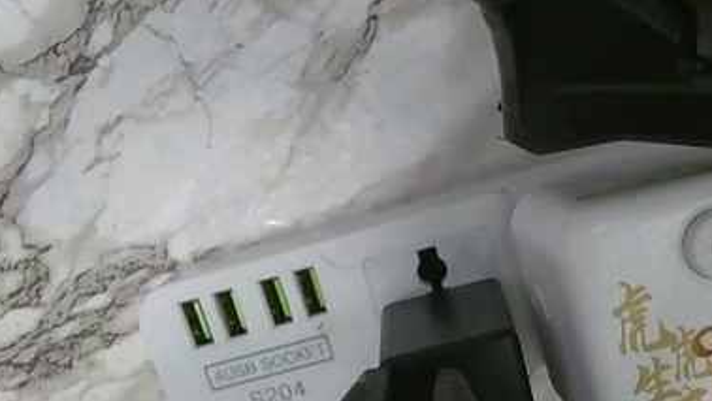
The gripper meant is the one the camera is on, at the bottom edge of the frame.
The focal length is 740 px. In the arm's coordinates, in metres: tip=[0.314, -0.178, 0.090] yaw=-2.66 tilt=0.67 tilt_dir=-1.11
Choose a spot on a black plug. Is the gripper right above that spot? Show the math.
Black plug: pixel (451, 326)
Where the gripper would land: (414, 381)
Offset right in the picture ~ 0.008 m
Offset up in the picture ~ 0.008 m
Picture right, in the arm's axes = (cos(yaw), sin(yaw)) = (cos(-2.66), sin(-2.66)) = (-0.886, -0.463)
Picture up, in the arm's axes = (-sin(yaw), cos(yaw)) = (0.463, -0.886)
Move = offset right * picture right + offset up * picture up = 0.008 * (-0.886, -0.463) + 0.008 * (0.463, -0.886) = (-0.003, -0.011) m
New position = tip + move = (0.314, -0.178) + (-0.003, -0.011) = (0.311, -0.189) m
Length of the move = sqrt((-0.003)**2 + (-0.011)**2) = 0.011 m
Lined up (within 0.02 m)? 0.011 < 0.02, so yes
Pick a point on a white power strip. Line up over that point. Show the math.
White power strip: pixel (262, 332)
Where the gripper would land: (414, 381)
Offset right in the picture ~ -0.041 m
Offset up in the picture ~ -0.001 m
Picture right, in the arm's axes = (cos(yaw), sin(yaw)) = (cos(-2.66), sin(-2.66)) = (-0.886, -0.463)
Picture up, in the arm's axes = (-sin(yaw), cos(yaw)) = (0.463, -0.886)
Move = offset right * picture right + offset up * picture up = -0.041 * (-0.886, -0.463) + (-0.001) * (0.463, -0.886) = (0.036, 0.020) m
New position = tip + move = (0.314, -0.178) + (0.036, 0.020) = (0.350, -0.158) m
Length of the move = sqrt(0.036**2 + 0.020**2) = 0.041 m
Lined up before the move (within 0.02 m)? 0.041 >= 0.02, so no
